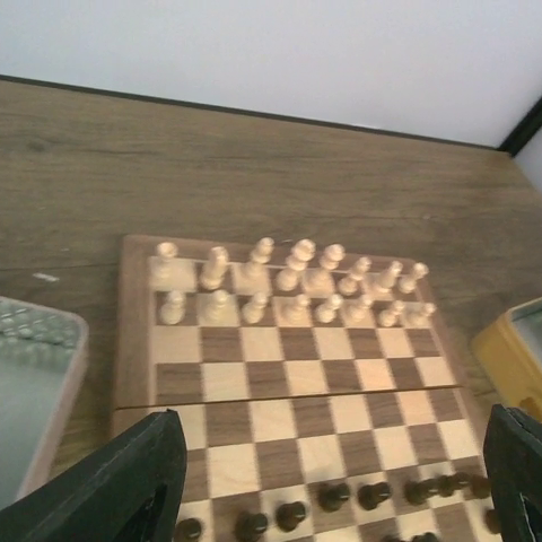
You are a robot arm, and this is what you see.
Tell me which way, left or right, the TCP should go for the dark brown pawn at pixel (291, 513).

Confirmed: left.

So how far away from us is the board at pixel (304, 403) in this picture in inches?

It's 12.7 inches away.

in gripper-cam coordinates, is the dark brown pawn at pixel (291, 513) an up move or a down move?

Down, toward the dark brown pawn at pixel (291, 513).

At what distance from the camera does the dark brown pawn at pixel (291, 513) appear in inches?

I'd say 10.1 inches.

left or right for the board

Should be left.

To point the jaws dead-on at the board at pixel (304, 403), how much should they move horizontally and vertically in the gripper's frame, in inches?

You'd move 0.9 inches to the left and 5.9 inches down.

